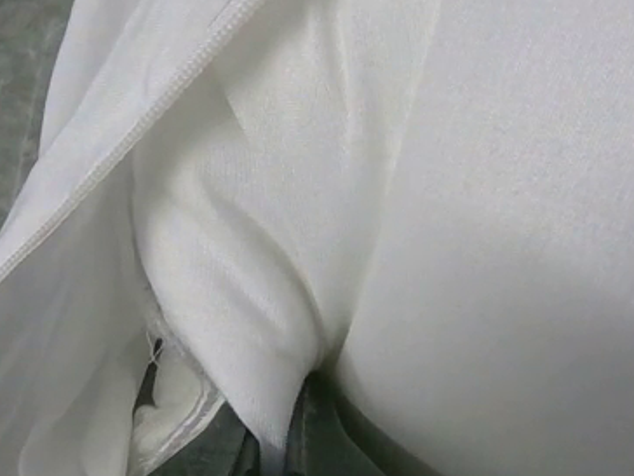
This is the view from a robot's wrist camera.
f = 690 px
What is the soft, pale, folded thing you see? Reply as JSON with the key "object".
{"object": "white fabric"}

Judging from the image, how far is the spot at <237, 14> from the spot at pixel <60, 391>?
8.8 cm

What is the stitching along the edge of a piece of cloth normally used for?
It keeps the edge of the cloth from fraying.

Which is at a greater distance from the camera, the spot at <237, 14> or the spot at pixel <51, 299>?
The spot at pixel <51, 299>

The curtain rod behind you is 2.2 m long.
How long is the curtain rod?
2.2 m

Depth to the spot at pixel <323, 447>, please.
9.7 cm

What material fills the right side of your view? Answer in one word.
Fabric

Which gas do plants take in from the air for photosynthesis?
Carbon dioxide

